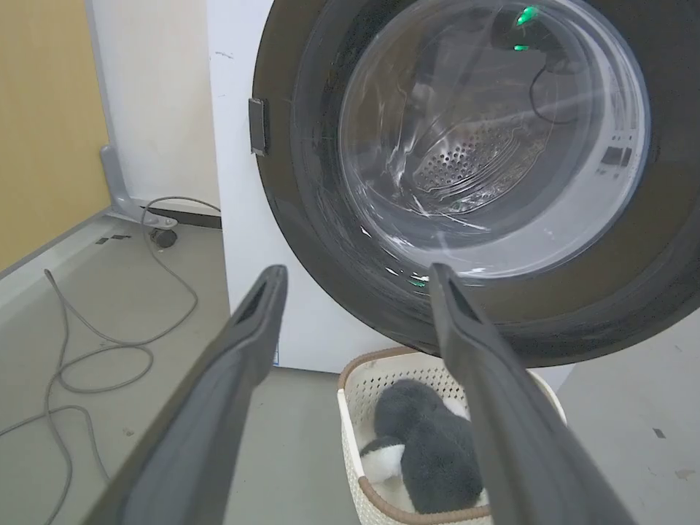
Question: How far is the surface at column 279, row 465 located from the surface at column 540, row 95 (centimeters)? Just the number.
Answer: 63.5

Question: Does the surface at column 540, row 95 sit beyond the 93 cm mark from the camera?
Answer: no

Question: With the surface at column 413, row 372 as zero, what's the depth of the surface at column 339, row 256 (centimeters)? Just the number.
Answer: -10.9

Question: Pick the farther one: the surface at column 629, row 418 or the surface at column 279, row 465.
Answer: surface at column 629, row 418

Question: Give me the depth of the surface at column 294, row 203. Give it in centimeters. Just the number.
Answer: 45.4

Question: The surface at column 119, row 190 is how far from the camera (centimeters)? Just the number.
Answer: 104.0

